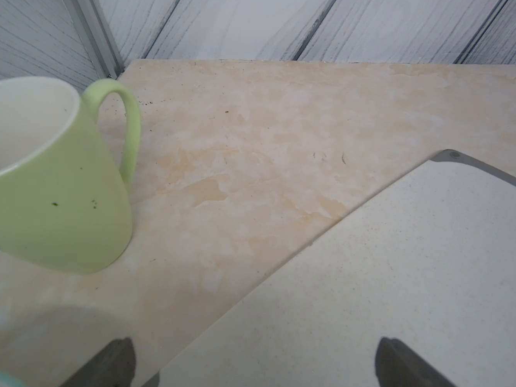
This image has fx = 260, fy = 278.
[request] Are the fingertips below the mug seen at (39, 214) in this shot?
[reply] Yep.
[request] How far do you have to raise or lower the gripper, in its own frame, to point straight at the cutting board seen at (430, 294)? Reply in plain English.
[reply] For the arm to point straight at the cutting board seen at (430, 294), its up/down shift in the tool frame is 0.040 m down.
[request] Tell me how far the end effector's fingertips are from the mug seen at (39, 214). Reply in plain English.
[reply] Measured at the fingertips, my distance to the mug is 0.103 m.
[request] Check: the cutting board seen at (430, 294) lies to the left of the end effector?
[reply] Nope
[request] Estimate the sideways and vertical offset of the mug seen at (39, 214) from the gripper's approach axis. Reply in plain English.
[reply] The in-plane displacement from the gripper axis to the mug seen at (39, 214) amounts to 0.092 m left and 0.027 m up.
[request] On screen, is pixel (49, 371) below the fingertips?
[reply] Yep.
